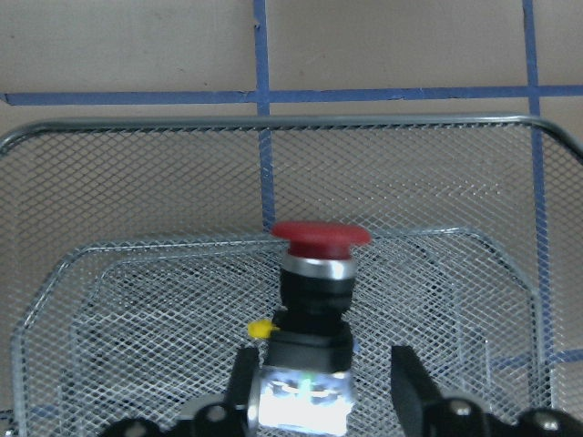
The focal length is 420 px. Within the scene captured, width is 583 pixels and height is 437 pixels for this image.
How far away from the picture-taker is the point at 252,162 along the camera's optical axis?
1.116 feet

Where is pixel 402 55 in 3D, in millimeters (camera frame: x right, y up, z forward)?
(89, 136, 357)

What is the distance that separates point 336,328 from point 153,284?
17.5 cm

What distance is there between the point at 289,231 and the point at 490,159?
22.2 centimetres

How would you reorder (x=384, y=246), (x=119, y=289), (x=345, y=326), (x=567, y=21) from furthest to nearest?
1. (x=567, y=21)
2. (x=384, y=246)
3. (x=119, y=289)
4. (x=345, y=326)

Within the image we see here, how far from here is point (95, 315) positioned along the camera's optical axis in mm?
321

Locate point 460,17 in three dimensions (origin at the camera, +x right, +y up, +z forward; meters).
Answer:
(0.142, 0.172, 0.364)

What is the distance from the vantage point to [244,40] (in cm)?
34.2

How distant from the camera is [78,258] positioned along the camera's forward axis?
322 mm

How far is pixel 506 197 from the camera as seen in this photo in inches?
14.33

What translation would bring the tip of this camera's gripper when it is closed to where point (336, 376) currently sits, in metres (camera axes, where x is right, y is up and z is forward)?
(0.008, -0.015, 0.037)

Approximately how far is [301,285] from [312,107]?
18.0cm

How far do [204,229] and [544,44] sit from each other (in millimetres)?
338

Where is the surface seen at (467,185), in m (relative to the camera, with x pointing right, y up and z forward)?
(0.146, 0.026, 0.360)

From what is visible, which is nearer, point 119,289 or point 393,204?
point 119,289

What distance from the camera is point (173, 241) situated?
33.1 centimetres

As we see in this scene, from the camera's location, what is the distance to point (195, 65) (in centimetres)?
33.7

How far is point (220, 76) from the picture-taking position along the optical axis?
0.339 metres

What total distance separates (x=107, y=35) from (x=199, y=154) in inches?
4.61

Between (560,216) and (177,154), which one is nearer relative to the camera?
(177,154)

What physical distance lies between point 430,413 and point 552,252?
12.32 inches

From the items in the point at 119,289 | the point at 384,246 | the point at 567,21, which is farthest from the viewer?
the point at 567,21

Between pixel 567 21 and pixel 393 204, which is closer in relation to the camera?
pixel 393 204

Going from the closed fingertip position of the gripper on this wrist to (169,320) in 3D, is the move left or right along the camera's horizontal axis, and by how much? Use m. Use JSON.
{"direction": "left", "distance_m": 0.109}

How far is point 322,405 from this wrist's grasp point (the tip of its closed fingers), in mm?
41

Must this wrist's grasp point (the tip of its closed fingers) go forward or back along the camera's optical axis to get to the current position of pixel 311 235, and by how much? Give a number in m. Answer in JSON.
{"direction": "forward", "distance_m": 0.066}

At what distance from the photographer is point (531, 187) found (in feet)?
1.204
